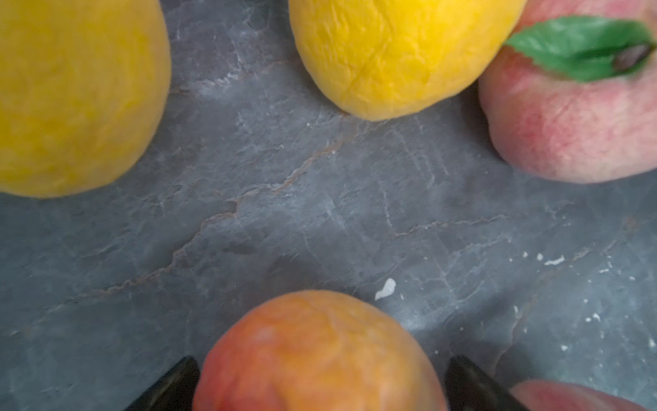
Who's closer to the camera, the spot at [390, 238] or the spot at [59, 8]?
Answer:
The spot at [59, 8].
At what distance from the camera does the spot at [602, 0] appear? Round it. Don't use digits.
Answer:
Nine centimetres.
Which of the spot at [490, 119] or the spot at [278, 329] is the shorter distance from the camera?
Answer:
The spot at [278, 329].
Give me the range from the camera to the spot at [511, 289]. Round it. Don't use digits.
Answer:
Fourteen centimetres.
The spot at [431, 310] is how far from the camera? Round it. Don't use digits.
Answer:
Thirteen centimetres.
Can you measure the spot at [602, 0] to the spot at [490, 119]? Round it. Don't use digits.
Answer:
Four centimetres.
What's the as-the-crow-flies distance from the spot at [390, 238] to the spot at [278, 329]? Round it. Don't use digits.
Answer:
Eight centimetres.
